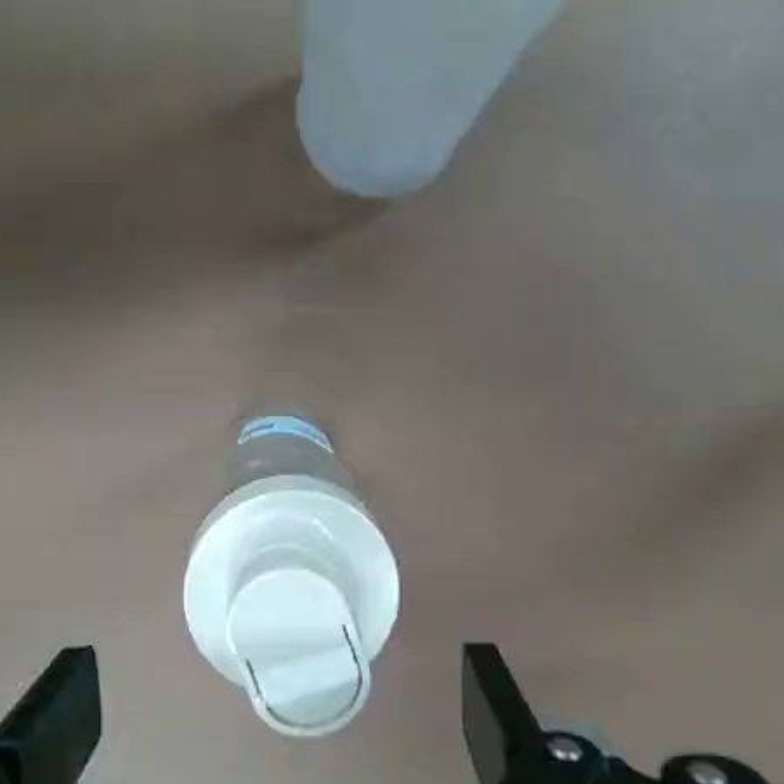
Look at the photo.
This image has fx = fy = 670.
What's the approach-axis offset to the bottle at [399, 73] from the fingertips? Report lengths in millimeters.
Around 92 mm to go.

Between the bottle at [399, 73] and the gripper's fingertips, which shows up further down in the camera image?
In the camera image, the gripper's fingertips appear further down.

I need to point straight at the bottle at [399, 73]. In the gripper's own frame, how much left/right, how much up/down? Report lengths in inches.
Move 1.4 in right and 6.4 in up.

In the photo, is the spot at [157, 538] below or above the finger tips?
The spot at [157, 538] appears above the finger tips in the photo.

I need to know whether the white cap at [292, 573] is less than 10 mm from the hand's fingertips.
No.

